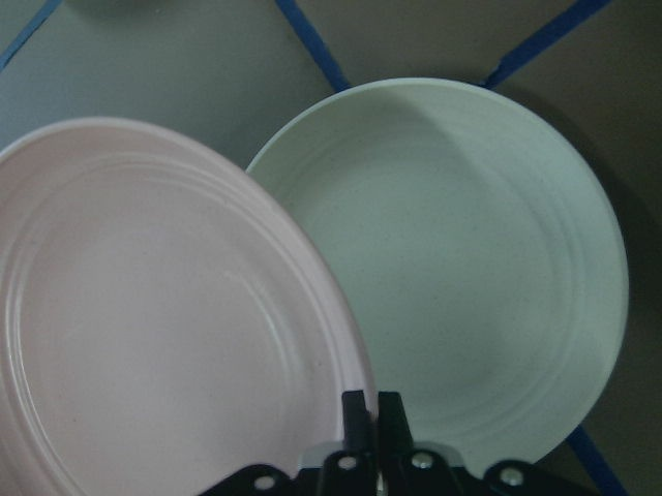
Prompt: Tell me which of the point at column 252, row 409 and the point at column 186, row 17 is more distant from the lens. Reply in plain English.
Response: The point at column 186, row 17 is the farther one.

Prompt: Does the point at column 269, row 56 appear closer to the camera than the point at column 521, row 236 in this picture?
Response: No.

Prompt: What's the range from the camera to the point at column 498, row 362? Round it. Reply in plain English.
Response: Roughly 9 inches from the viewpoint.

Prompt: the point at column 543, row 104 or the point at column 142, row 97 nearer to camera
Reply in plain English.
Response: the point at column 543, row 104

